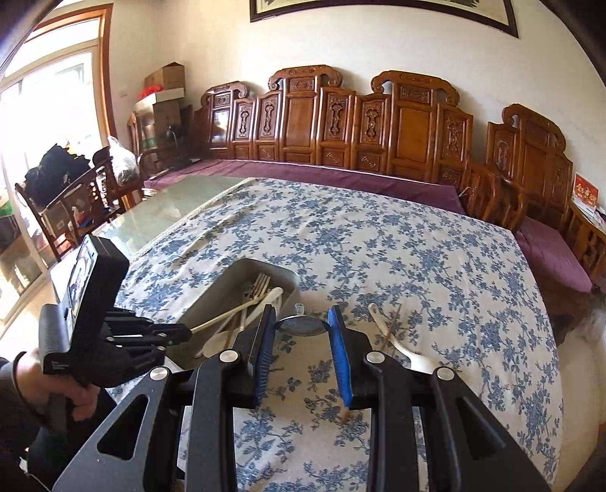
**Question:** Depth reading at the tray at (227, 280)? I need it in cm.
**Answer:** 36.8 centimeters.

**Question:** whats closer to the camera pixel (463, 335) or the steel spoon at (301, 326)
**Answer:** The steel spoon at (301, 326).

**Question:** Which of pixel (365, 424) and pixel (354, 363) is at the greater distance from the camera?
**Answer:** Pixel (365, 424).

